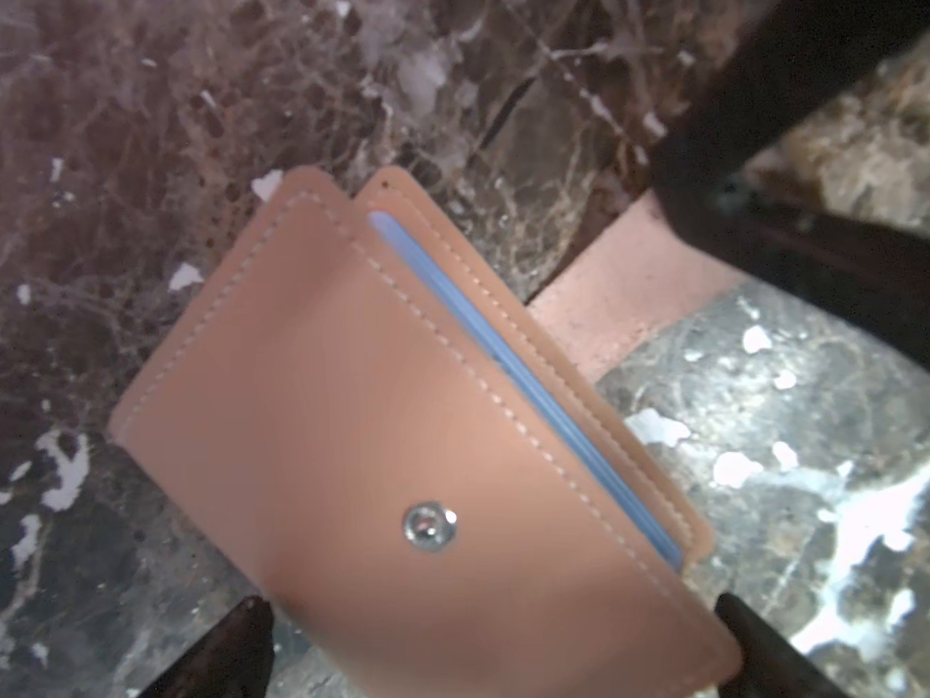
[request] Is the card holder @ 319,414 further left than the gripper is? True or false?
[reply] true
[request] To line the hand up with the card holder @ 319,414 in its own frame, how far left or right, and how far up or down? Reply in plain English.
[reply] It's 29 millimetres left and 43 millimetres up.
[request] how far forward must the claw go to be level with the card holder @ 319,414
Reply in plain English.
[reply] 6 millimetres more.
